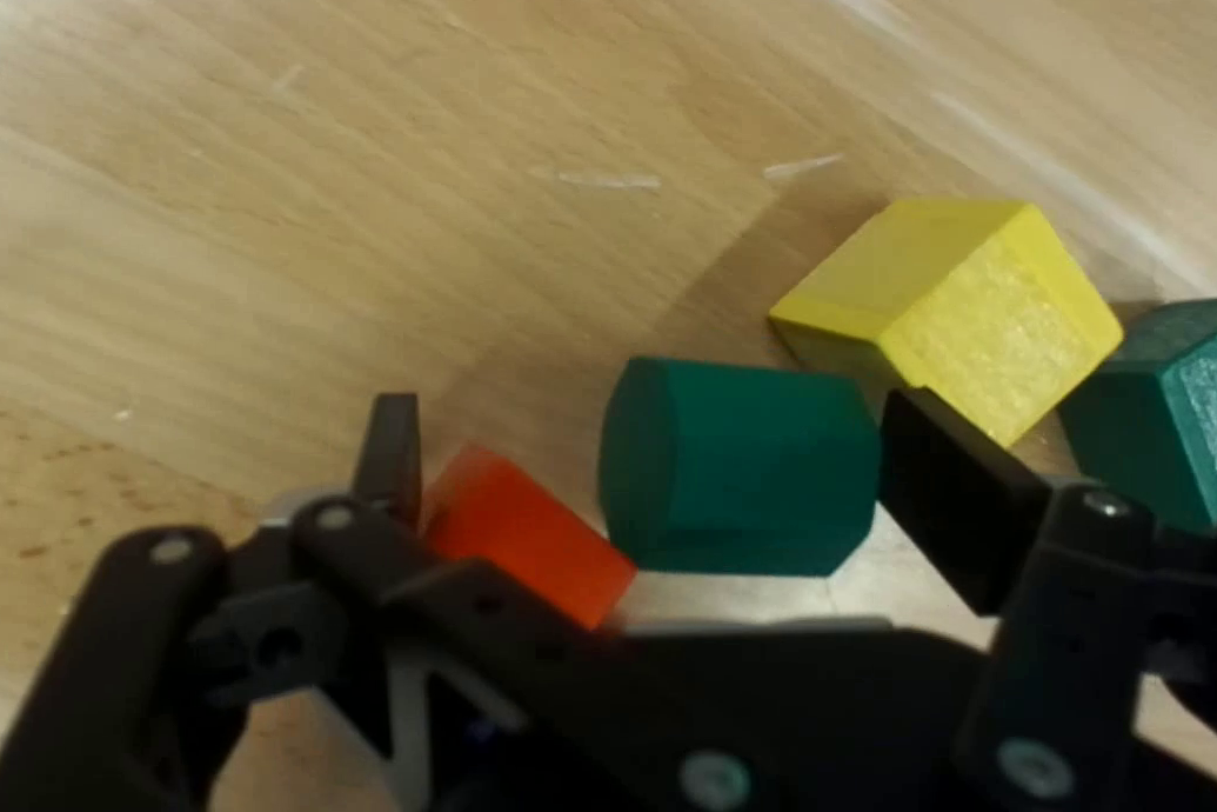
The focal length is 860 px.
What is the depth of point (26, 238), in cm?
15.3
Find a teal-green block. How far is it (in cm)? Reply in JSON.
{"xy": [1197, 400], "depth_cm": 17.3}
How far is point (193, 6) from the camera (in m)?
0.157
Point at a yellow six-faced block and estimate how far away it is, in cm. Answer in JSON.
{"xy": [940, 306], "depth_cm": 15.2}
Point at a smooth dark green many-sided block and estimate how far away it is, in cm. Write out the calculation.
Pixel: (741, 466)
Edge pixels: (599, 460), (879, 482)
Size in pixels = sqrt((879 - 599)**2 + (482 - 460)**2) = 281 px
True size ~ 5.0 cm
Depth = focal length * true size / size in pixels = 860 * 5.0 / 281 = 15.3 cm
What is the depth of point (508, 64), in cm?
17.0
